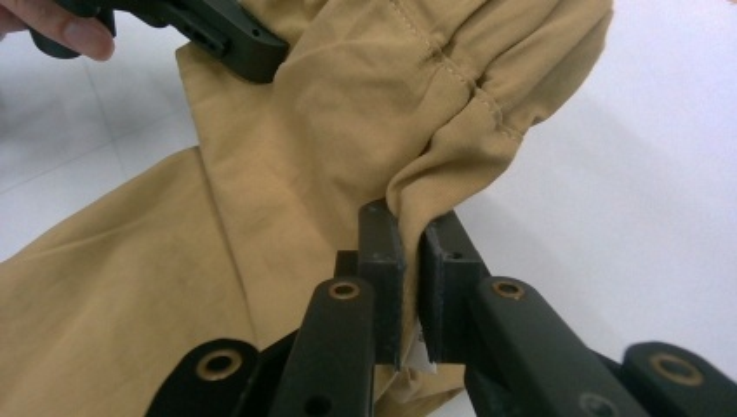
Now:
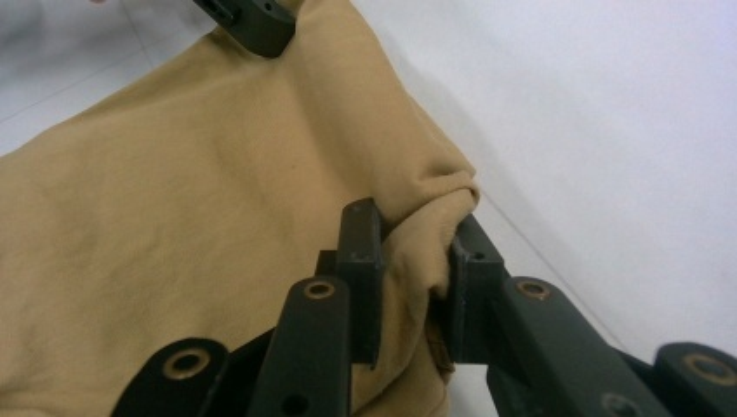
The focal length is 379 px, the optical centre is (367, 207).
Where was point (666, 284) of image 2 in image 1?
hidden
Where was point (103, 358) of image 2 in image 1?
out of view
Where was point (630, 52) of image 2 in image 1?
[520, 159]
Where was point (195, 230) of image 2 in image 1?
[141, 317]
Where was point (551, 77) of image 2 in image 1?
hidden
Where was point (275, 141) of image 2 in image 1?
[217, 237]
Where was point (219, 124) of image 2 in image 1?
[171, 220]
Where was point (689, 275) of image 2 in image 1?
hidden
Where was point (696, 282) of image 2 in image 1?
hidden
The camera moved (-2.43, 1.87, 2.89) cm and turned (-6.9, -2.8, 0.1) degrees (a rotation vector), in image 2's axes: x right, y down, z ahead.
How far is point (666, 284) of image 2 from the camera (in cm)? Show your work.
Same point in image 1: hidden, so can't triangulate
Estimated depth ≈ 12.1 cm
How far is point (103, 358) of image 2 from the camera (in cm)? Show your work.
Same point in image 1: out of view, so can't triangulate
Estimated depth ≈ 10.6 cm
